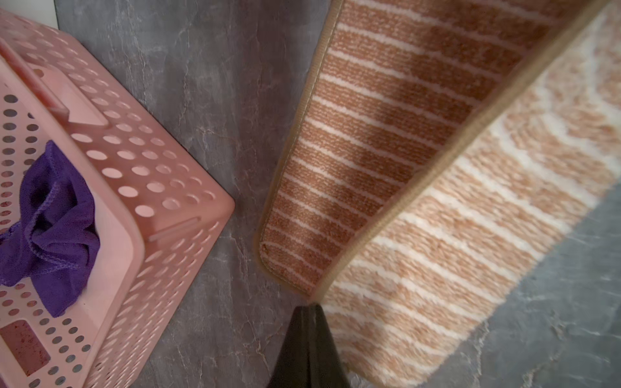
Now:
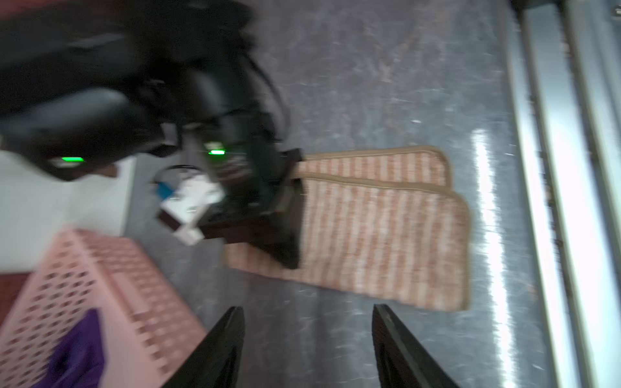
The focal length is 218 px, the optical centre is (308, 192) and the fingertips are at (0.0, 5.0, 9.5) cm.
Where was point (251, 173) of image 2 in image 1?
out of view
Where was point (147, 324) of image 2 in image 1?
[101, 141]
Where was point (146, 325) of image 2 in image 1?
[97, 141]
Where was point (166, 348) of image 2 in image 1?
[135, 175]
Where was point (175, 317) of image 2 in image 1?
[151, 144]
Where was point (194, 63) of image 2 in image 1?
out of view
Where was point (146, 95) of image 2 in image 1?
out of view
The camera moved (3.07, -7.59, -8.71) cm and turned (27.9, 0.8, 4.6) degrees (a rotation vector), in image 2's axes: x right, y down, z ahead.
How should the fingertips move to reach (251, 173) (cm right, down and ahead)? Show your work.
In image 1: out of view, so can't triangulate
Depth ≈ 14.9 cm
Right of the camera = (x − centre x) × depth / focal length = (251 − 308) × 14.9 / 218 = -3.9 cm
Down from the camera = (y − centre y) × depth / focal length = (173 − 192) × 14.9 / 218 = -1.3 cm
Offset = (right, down, depth) − fingertips = (-3.9, -1.3, 14.9) − (0.0, 5.0, 9.5) = (-3.9, -6.3, 5.4) cm
If I closed now, would that point be between the fingertips? no
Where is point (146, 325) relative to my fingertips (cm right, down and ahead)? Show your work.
In image 1: (97, 141)
Lens distortion: small
Corrected for the turn = (97, 141) rotated by (-27.9, -0.8, -4.6) degrees = (86, 268)
Parallax in x = 86 − 146 = -60 px
Pixels from centre = 86 − 308 = -222 px
Depth = (focal length × move right − pixels from centre × move ahead) / parallax = (218 × 3.07 − (-222) × (-8.71)) / (-60) = (669.26 − 1933.62) / (-60) = -1264.36 / (-60) = 21.1 cm
Right of the camera ≈ -15.9 cm
Down from the camera ≈ 12.2 cm
Offset = (right, down, depth) − fingertips = (-15.9, 12.2, 21.1) − (0.0, 5.0, 9.5) = (-15.9, 7.2, 11.6) cm
If I closed now, would that point be between the fingertips? no
